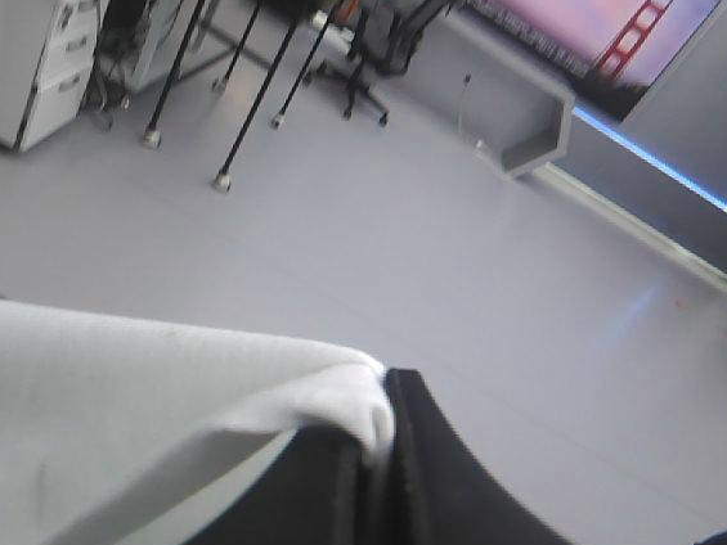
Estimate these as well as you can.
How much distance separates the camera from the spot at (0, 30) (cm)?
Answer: about 203.7 cm
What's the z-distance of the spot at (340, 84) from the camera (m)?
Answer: about 4.271 m
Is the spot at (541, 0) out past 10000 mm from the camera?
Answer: nope
